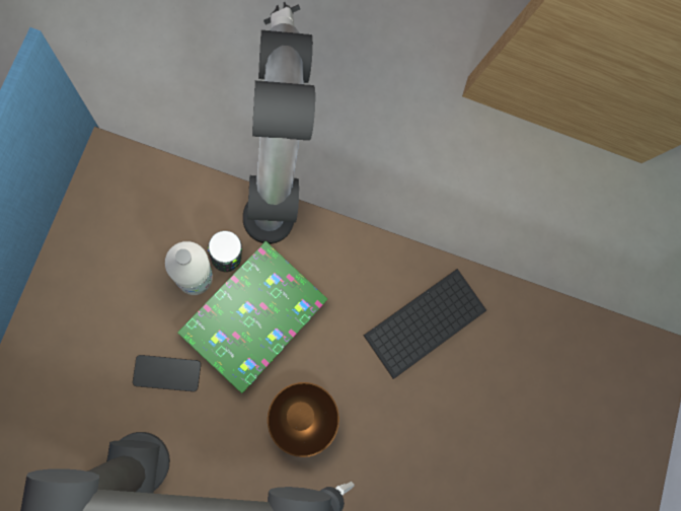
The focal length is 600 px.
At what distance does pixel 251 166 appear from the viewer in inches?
86.36

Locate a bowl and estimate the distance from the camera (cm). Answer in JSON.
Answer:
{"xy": [303, 419], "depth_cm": 143.2}

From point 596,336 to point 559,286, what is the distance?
2.442ft

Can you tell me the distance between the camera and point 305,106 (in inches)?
40.95

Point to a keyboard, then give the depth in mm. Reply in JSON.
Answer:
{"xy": [425, 323], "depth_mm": 1512}

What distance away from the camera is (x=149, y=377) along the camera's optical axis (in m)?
1.38

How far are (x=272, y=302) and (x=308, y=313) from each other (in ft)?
0.30

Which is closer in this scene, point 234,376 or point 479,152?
point 234,376

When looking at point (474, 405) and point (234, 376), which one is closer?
point (234, 376)

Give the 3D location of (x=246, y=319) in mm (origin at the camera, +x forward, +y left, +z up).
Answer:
(1394, 220, -151)

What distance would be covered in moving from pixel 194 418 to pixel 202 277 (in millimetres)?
381

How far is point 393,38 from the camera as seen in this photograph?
2.38 meters

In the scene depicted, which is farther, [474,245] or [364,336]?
[474,245]

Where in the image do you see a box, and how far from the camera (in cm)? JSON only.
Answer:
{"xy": [252, 316], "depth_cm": 139.8}

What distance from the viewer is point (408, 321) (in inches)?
59.15

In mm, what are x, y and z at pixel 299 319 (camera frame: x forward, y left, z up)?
(1415, 98, -153)

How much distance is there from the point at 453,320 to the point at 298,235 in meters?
0.45

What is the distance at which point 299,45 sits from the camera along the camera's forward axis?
1218 mm

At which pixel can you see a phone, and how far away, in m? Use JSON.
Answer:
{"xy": [166, 373], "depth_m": 1.392}

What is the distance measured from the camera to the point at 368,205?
2244 mm

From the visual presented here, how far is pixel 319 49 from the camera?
7.602 feet
